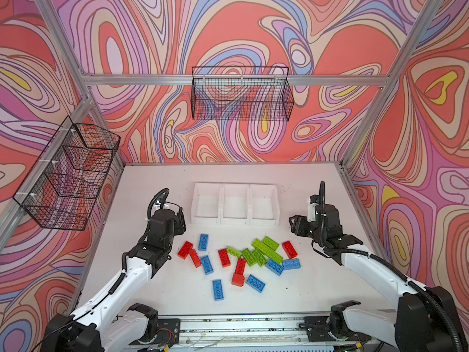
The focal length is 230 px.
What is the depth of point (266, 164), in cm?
127.5
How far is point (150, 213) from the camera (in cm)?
61.8
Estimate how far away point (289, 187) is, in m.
1.142
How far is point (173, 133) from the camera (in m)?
1.146
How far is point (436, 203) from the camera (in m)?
0.736
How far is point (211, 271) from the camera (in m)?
0.864
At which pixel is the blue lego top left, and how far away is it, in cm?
(203, 239), 94.3 cm
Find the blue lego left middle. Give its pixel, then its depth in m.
(208, 267), 0.861 m
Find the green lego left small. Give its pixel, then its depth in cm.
(237, 254), 89.6 cm
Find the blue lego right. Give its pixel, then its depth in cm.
(293, 263), 87.7 cm
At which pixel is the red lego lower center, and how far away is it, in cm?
(239, 275), 84.2 cm
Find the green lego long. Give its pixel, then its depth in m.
(272, 253), 0.918 m
